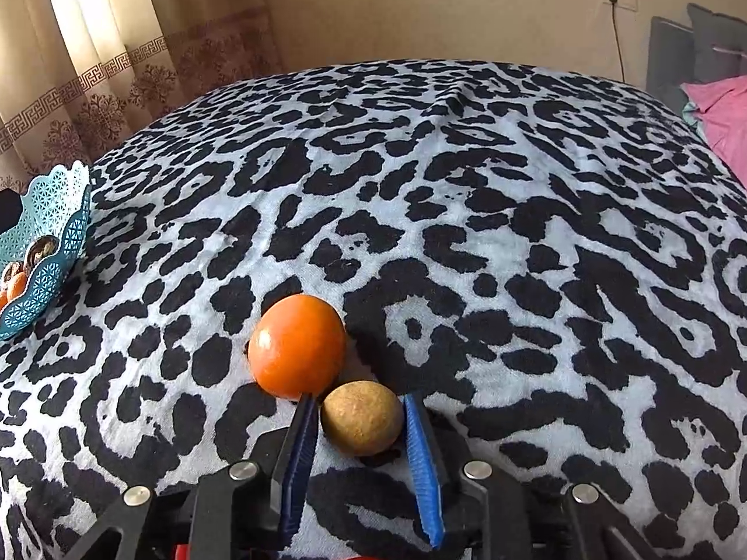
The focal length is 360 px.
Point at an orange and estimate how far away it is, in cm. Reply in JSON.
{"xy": [297, 343], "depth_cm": 12.3}
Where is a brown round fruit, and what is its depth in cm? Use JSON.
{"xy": [362, 416], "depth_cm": 10.9}
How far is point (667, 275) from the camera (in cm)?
13.8
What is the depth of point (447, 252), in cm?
17.2
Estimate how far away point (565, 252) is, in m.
0.159
